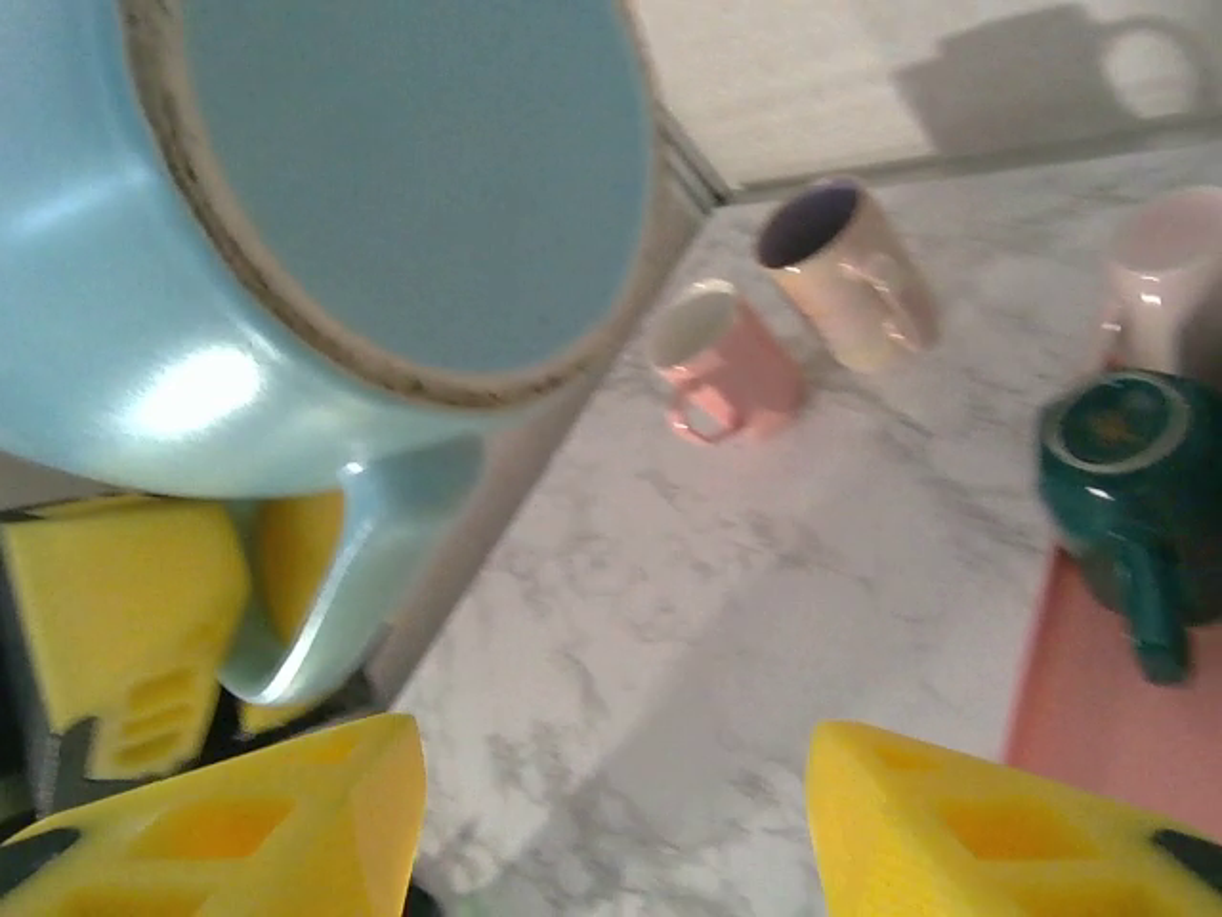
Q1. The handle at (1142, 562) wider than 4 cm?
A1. No.

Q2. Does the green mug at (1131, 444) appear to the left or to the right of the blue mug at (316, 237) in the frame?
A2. Right.

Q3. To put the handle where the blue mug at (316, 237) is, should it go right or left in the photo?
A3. Left.

